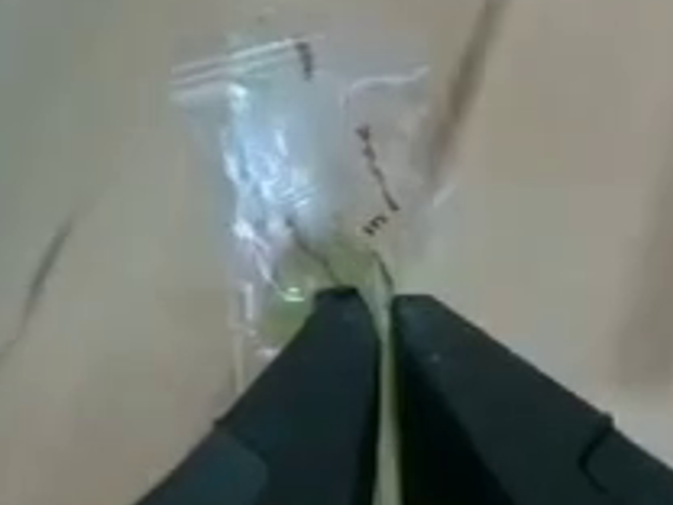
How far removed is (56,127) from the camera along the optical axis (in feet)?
0.585

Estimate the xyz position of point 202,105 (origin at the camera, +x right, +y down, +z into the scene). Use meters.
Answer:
(-0.023, -0.025, 0.178)

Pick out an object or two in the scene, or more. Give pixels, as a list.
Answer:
- clear wrapper [325,273]
- small clear twist-wrapped candy [305,163]

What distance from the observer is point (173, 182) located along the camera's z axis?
17.5 centimetres

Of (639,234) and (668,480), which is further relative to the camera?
(639,234)

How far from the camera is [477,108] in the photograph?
176 millimetres

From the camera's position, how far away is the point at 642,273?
6.59 inches

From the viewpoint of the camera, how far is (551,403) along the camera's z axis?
82 mm

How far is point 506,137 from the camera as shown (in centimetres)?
17.4

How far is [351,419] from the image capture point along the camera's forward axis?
0.257 ft

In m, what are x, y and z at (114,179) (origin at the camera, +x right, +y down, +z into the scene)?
(-0.037, -0.012, 0.175)

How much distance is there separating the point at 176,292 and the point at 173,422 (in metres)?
0.020

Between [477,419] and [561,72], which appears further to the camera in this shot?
[561,72]

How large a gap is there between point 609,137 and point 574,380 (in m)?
0.040

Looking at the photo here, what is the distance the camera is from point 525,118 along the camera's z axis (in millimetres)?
175

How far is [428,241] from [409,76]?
0.029m
